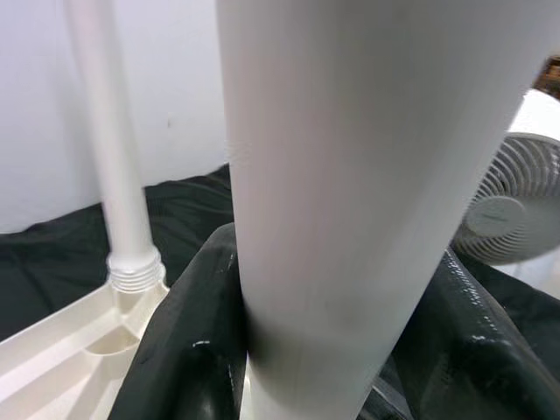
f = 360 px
### How far off is the spot at (355,393) from the spot at (280,358) (cm)?
2.0 centimeters

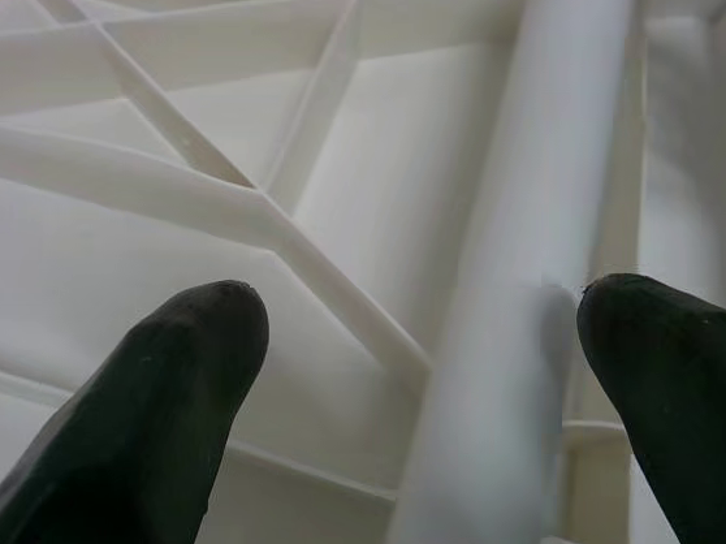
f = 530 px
### How far off is the spot at (168,202) from the spot at (506,376) (cm)?
10.5 centimeters

